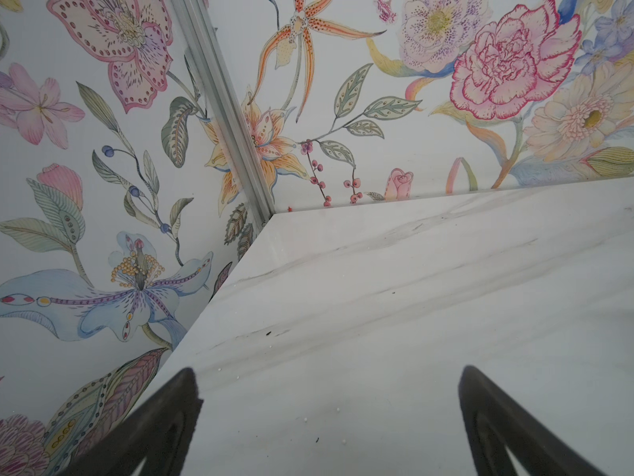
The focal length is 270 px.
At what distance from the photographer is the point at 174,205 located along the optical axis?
39.2cm

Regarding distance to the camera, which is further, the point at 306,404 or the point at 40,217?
the point at 40,217

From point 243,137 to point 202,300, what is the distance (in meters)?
0.280

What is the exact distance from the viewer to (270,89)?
0.462m

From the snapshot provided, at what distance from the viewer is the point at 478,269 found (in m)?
0.283

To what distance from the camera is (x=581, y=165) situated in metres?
0.390

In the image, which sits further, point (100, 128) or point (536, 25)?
point (536, 25)

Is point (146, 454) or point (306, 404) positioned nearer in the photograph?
point (146, 454)

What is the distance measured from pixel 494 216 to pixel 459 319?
0.590 feet

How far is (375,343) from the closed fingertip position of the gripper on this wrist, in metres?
0.163

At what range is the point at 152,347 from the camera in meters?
0.349

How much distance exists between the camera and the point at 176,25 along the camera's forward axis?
1.329ft

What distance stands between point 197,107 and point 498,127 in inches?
18.92

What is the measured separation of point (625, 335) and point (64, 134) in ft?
1.702

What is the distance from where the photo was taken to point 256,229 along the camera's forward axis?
1.888 ft

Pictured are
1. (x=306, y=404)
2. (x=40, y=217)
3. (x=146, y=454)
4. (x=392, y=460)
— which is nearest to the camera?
(x=146, y=454)

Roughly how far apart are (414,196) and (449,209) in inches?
4.13

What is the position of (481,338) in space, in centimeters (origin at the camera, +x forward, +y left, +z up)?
(22.1, -14.0, -7.9)

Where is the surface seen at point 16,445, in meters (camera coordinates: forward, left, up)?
(0.236, 0.248, -0.160)

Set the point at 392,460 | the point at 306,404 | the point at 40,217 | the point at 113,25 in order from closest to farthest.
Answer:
1. the point at 392,460
2. the point at 306,404
3. the point at 40,217
4. the point at 113,25

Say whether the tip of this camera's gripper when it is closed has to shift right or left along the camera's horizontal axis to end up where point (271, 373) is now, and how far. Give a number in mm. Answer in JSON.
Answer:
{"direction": "left", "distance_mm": 45}

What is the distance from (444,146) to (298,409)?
0.415m

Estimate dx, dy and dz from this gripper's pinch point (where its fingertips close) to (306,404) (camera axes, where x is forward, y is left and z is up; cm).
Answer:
(12.3, 1.2, -7.6)

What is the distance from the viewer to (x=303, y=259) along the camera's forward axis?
38.4 centimetres

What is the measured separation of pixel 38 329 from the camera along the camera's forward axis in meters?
0.253

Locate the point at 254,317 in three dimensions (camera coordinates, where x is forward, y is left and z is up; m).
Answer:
(0.315, 0.071, -0.086)

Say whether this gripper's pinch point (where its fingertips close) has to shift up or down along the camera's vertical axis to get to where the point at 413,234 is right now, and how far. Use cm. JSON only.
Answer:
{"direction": "up", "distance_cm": 5.4}
